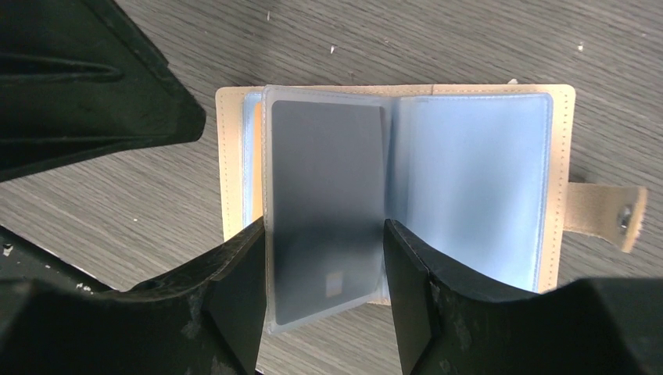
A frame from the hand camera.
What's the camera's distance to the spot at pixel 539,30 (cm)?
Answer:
Close to 14.0 cm.
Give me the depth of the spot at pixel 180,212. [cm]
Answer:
Somewhere near 18.2 cm.
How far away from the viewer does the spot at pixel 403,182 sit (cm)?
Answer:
Roughly 15.1 cm from the viewpoint.
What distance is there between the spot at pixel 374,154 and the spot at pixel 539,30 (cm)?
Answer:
Roughly 8.6 cm.
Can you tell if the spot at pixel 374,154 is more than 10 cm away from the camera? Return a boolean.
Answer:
True
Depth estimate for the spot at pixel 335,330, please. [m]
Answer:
0.177 m from the camera.
